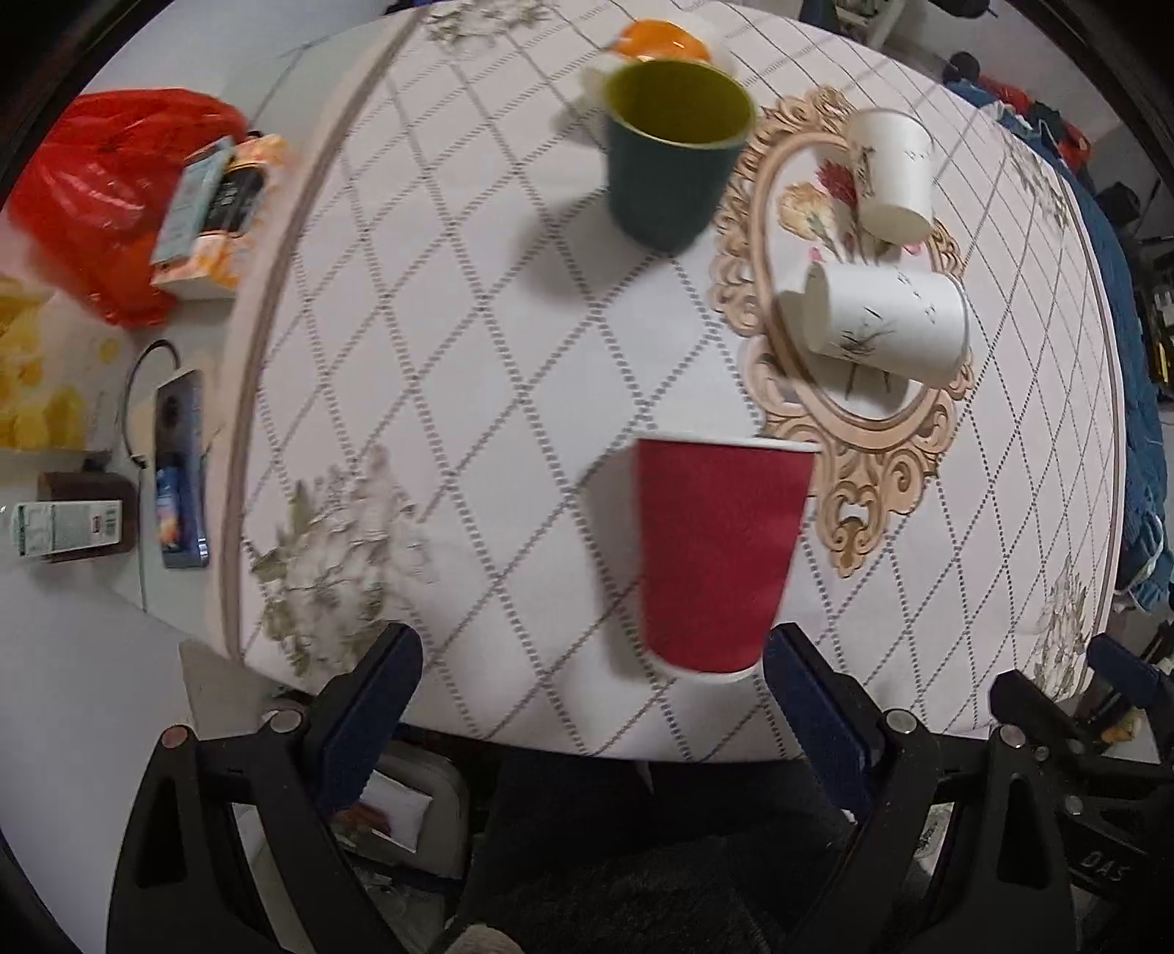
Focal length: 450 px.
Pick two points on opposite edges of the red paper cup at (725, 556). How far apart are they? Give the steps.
Actual span ≈ 6.7 cm
Endpoints: (639, 554), (792, 558)
Span in pixels = √((792 - 639)² + (558 - 554)²) = 153 px
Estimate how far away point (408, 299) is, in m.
0.245
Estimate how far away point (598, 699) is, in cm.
24.6
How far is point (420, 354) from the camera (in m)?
0.246
